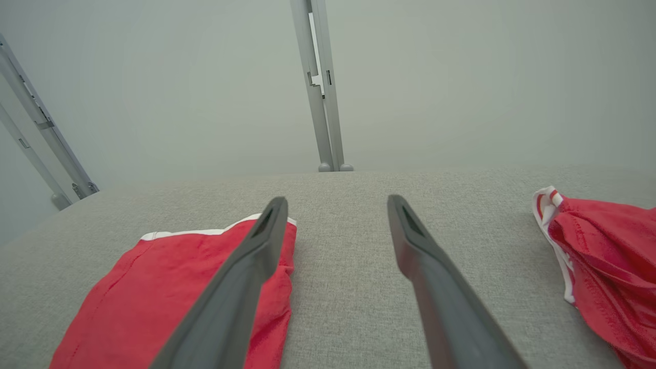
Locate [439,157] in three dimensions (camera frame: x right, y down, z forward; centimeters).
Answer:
(31.3, -7.3, 69.8)

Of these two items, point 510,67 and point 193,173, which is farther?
point 193,173

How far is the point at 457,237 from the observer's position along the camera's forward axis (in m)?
0.261

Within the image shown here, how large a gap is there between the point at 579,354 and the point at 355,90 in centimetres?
61.9

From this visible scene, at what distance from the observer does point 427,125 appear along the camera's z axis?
2.175ft

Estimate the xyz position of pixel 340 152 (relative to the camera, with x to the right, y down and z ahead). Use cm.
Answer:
(4.0, -9.2, 75.4)

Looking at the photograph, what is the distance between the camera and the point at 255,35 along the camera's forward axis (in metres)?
0.645

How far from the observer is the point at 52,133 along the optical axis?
2.987 feet

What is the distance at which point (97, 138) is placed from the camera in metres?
0.914

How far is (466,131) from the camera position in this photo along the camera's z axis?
652 mm

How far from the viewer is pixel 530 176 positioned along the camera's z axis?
35.0cm

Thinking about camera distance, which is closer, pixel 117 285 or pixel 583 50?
pixel 117 285

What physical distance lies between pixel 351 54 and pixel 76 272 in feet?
2.130

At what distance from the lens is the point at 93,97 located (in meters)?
0.829

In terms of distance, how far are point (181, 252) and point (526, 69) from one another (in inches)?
29.52

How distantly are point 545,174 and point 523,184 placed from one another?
0.053 meters

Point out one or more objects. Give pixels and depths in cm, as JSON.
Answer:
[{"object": "garment", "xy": [154, 286], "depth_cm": 21.6}]
